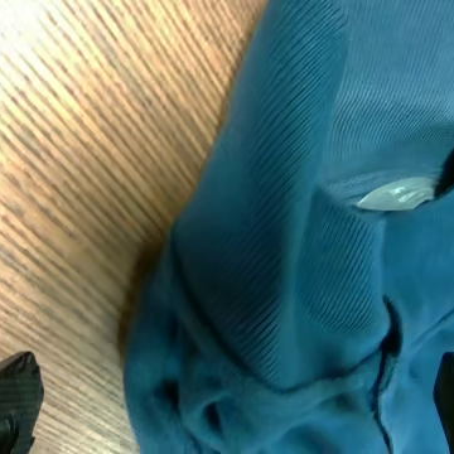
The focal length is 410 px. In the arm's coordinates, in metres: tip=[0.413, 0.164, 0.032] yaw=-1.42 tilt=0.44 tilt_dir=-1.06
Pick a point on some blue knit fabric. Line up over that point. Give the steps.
Blue knit fabric: pixel (433, 86)
Spot straight below the gripper: (197, 312)
Gap right in the image ≈ 0.090 m
Gap up in the image ≈ 0.066 m
Image right, in the arm's axes = (cos(yaw), sin(yaw)) = (cos(-1.42), sin(-1.42)) = (0.150, -0.989)
Image up, in the arm's axes = (-sin(yaw), cos(yaw)) = (0.989, 0.150)
Move = gap right × image right + gap up × image up = 0.090 × (0.150, -0.989) + 0.066 × (0.989, 0.150) = (0.079, -0.079) m
New position = tip + move = (0.413, 0.164) + (0.079, -0.079) = (0.492, 0.085) m
Distance to move = √(0.079² + (-0.079)²) = 0.112 m
Lined up already (within 0.02 m)? 0.112 ≥ 0.02, so no
